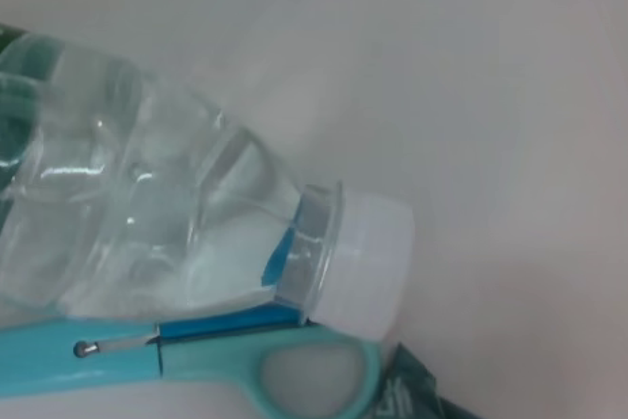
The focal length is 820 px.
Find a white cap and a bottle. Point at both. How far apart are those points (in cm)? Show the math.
White cap: at (364, 281), depth ≈ 17.9 cm
Bottle: at (16, 166), depth ≈ 16.7 cm
Offset in the image plane ≈ 7.7 cm
Depth offset = 17.9 − 16.7 = 1.2 cm
Distance = √(offset in the image plane² + depth offset²) = √(7.7² + 1.2²) = 7.8 cm
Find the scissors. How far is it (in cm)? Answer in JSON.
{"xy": [53, 355], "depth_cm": 20.3}
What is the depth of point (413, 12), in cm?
23.8
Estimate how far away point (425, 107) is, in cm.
23.0
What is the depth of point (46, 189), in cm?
16.8
